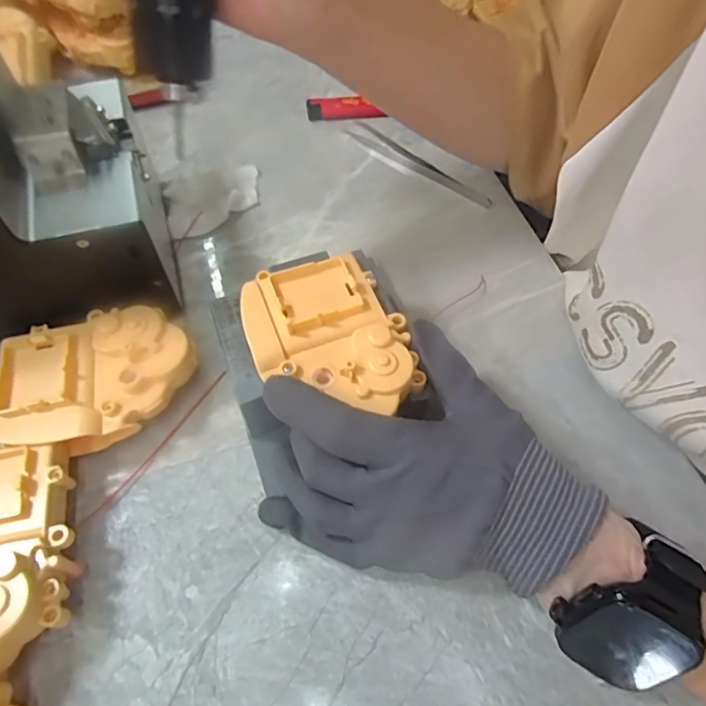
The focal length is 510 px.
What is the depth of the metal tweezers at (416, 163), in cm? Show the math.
Edges: (351, 126), (487, 209)
Real size across the line of sight ≈ 12.2 cm
Size in the image = √((487 - 351)² + (209 - 126)²) = 159 px
Depth = focal length × real size / size in the image = 510 × 12.2 / 159 = 39.1 cm
